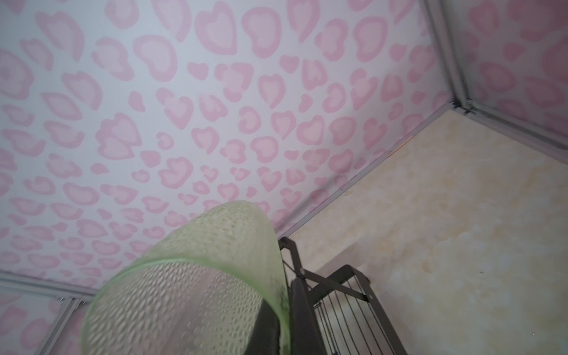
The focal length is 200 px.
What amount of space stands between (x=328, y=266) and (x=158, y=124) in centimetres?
49.6

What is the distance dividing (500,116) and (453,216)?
25.3cm

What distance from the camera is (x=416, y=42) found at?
0.399 meters

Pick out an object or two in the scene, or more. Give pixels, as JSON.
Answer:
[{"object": "frosted whitish tumbler", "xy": [190, 282]}]

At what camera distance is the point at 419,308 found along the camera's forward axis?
334mm

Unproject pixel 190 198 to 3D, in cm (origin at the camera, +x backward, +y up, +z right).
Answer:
(-55.0, -5.3, -25.3)

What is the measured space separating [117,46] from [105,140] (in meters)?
0.189

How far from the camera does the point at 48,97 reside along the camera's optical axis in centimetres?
37.2

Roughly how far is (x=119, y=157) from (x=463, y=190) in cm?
72.2

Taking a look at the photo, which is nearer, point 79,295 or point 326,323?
point 326,323

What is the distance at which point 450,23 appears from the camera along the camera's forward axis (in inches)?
14.26

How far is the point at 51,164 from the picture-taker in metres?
0.443

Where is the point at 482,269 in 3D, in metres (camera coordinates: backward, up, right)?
(-0.304, -0.131, 0.309)

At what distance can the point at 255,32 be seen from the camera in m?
0.355

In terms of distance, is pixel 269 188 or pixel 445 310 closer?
pixel 445 310

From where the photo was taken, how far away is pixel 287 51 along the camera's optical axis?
0.379 m

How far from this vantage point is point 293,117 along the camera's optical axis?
45.6 cm

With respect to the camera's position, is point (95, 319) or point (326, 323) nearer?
point (95, 319)
